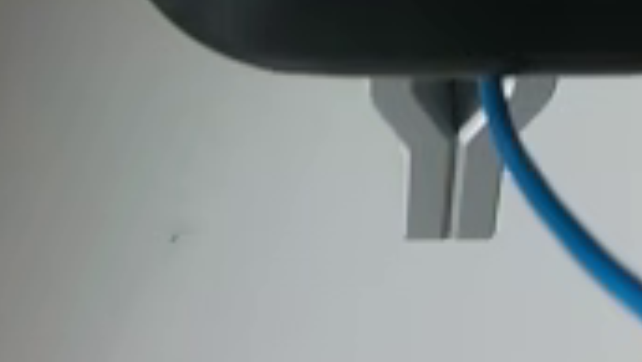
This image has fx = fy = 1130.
Input: How far from the spot at pixel (x=386, y=345) is the spot at pixel (x=520, y=244)? I need it in meters. Return JSON.
Output: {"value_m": 0.17}
Input: the depth at the spot at pixel (x=520, y=244)? I need it in meters. Return JSON.
Output: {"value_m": 1.07}
Input: Looking at this photo, what's the depth of the spot at pixel (x=386, y=345)? I need it in meters. Return JSON.
Output: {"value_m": 1.12}
Input: What's the range from the camera to the spot at pixel (x=326, y=192)? I need it in meters. Return JSON.
Output: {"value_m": 1.23}
Input: Please tell me the depth of the spot at pixel (x=139, y=259) as seen from the camera. I need it in meters. Return JSON.
Output: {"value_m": 1.36}
